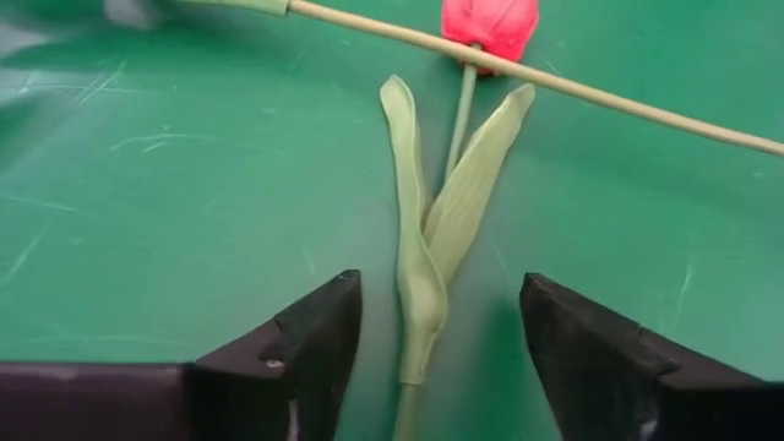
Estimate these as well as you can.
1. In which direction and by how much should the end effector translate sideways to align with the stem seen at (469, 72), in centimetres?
Approximately 1.5 centimetres right.
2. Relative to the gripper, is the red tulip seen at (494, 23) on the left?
No
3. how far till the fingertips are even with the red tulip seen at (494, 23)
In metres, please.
Approximately 0.051 metres.
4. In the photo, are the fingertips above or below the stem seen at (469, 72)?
The fingertips appear below the stem seen at (469, 72) in the photo.
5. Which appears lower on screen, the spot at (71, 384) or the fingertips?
In the camera image, the spot at (71, 384) appears lower than the fingertips.
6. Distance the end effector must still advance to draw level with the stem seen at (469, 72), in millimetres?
Close to 47 millimetres.
